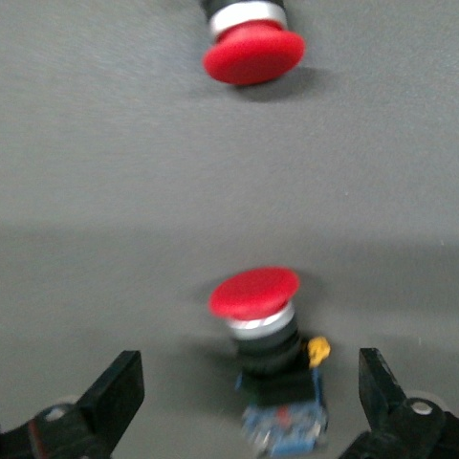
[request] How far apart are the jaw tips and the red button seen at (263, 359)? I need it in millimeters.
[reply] 16 millimeters
